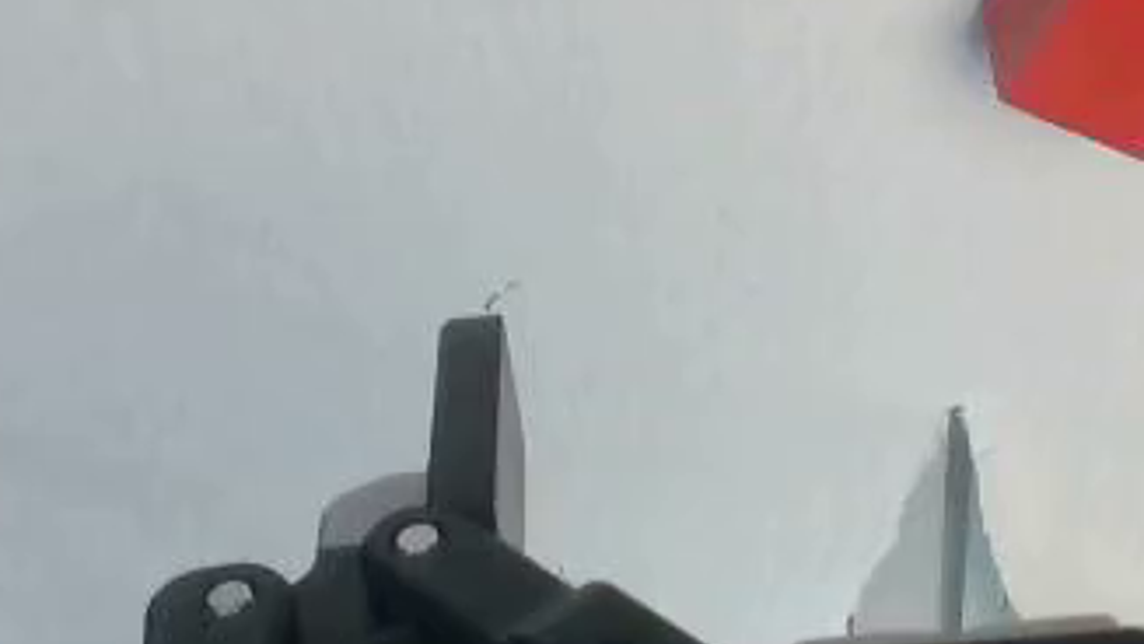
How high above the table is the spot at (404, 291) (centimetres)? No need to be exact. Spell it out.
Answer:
Zero centimetres
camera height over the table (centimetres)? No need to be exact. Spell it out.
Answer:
Fifty-three centimetres
